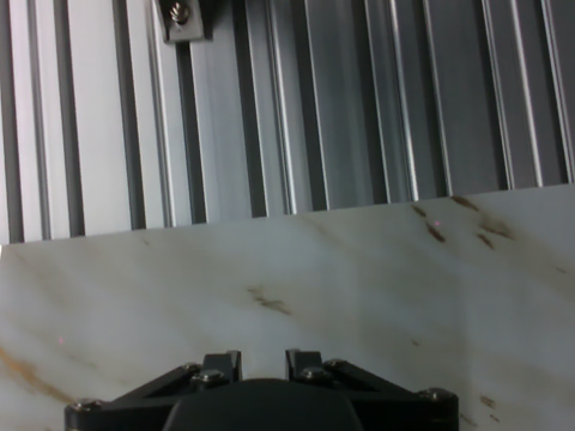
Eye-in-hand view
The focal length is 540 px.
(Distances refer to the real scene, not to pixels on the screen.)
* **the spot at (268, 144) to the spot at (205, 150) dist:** 4.2 cm
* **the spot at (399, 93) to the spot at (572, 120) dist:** 11.1 cm
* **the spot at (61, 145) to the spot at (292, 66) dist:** 16.2 cm
